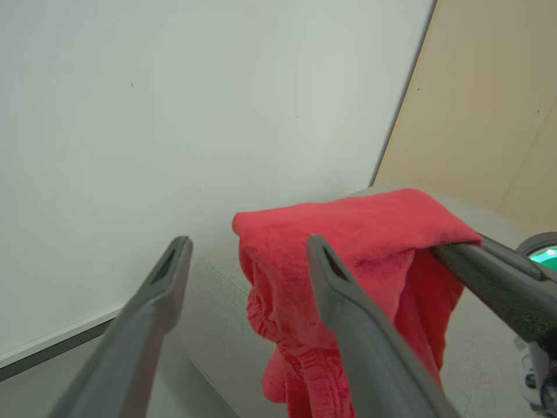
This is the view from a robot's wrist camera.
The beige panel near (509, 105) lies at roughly 1134 millimetres from the camera.
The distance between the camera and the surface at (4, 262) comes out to 437 millimetres.
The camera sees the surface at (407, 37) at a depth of 1412 millimetres.
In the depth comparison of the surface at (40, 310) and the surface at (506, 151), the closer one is the surface at (40, 310).
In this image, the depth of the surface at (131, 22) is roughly 485 millimetres.
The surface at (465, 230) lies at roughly 147 millimetres from the camera.
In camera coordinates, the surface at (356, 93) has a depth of 1250 millimetres.
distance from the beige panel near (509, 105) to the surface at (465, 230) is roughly 1305 millimetres
